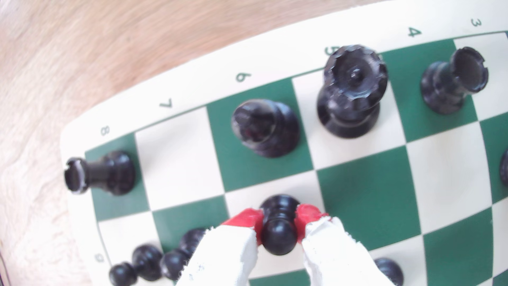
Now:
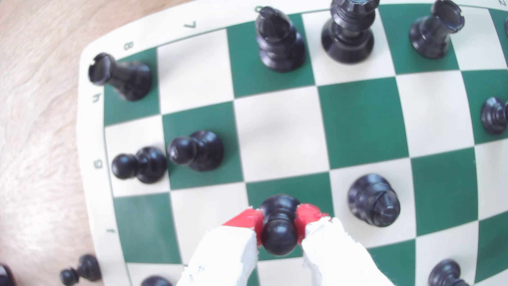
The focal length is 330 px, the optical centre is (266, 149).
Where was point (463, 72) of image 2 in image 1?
[481, 123]
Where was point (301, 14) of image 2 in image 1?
[291, 79]
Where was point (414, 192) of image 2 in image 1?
[429, 266]
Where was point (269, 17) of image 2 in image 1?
[246, 121]
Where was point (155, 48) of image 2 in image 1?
[133, 134]
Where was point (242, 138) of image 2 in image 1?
hidden
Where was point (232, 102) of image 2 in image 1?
[223, 196]
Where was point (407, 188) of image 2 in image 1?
[421, 265]
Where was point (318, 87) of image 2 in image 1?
[317, 171]
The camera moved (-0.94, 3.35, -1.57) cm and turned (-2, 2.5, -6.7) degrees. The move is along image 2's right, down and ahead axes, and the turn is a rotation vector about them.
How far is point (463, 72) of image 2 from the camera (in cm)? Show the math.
Same point in image 1: (481, 123)
Lens distortion: too large to triangulate
Depth by eye ≈ 13.0 cm
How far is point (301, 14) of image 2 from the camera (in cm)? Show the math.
Same point in image 1: (291, 79)
Lens distortion: too large to triangulate
Depth by eye ≈ 14.4 cm
